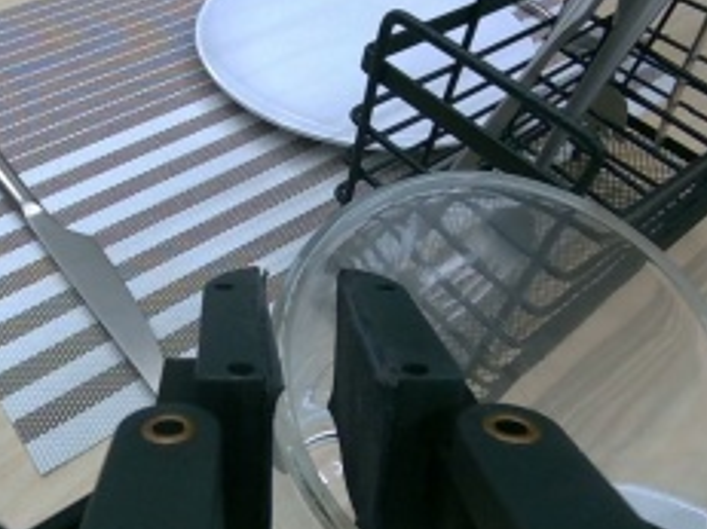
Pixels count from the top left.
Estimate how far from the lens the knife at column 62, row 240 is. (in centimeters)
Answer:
Approx. 28.4 cm
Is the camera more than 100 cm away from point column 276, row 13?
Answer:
No
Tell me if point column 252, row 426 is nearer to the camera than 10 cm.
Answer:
Yes
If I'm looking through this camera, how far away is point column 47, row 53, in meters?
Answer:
Approx. 0.378 m
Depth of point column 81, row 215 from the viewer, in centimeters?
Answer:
Approx. 30.2 cm
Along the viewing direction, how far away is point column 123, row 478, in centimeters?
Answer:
Approx. 6.1 cm
